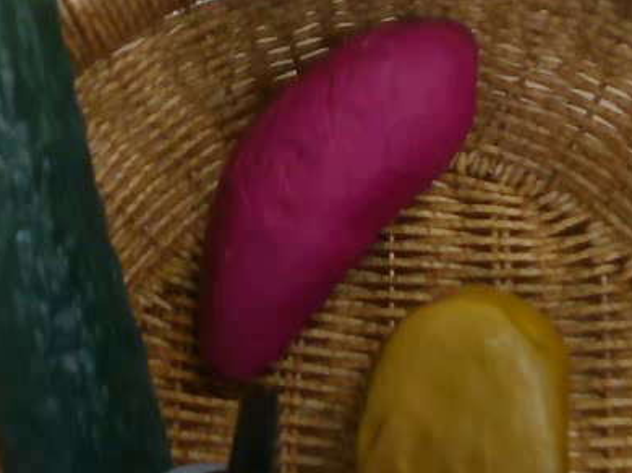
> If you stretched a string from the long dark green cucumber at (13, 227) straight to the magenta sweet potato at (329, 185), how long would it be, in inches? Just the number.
3.1
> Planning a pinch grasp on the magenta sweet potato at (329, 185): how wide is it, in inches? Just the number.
1.8
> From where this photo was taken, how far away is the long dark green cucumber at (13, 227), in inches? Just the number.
8.2
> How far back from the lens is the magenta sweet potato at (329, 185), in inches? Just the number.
9.9
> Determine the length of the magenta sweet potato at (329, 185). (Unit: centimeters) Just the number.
10.4
